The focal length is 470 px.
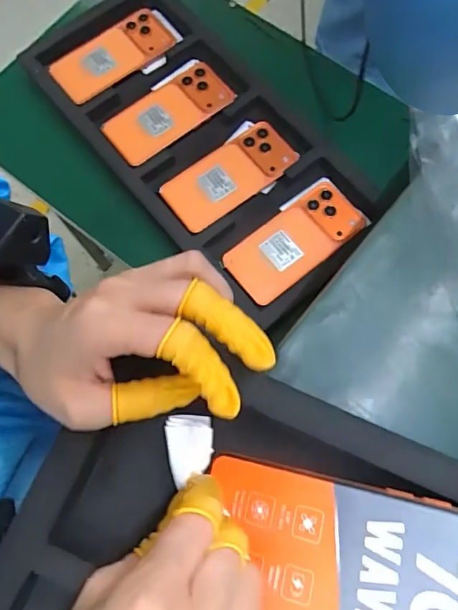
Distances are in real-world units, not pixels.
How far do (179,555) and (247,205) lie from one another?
1.413ft

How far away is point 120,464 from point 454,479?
0.573 feet

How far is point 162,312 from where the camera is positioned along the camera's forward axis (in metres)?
0.217

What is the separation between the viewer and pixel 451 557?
0.213 metres

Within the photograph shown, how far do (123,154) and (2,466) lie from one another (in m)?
0.395

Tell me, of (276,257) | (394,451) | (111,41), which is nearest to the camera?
(394,451)

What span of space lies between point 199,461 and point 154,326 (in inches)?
3.26

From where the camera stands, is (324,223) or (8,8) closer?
(324,223)

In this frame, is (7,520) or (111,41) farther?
(111,41)

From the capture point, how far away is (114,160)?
1.863 feet

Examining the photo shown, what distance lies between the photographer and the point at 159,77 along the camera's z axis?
60.9 cm

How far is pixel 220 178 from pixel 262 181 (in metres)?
0.051

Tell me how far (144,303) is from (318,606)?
0.539 feet

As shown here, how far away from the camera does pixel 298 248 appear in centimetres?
53.0

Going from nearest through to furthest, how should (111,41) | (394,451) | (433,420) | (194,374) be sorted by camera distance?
(194,374) → (394,451) → (433,420) → (111,41)

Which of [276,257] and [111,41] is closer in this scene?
[276,257]

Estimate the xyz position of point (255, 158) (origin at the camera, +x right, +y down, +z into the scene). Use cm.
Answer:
(3.3, -17.8, 57.0)

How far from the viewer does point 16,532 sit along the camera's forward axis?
0.240m

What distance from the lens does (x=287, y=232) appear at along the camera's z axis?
1.749ft

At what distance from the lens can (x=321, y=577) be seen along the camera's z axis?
0.734 ft

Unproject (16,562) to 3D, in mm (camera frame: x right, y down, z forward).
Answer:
(-105, 128, 232)

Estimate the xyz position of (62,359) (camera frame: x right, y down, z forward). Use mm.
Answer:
(-80, 26, 225)

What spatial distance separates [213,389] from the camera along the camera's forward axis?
21.3 centimetres
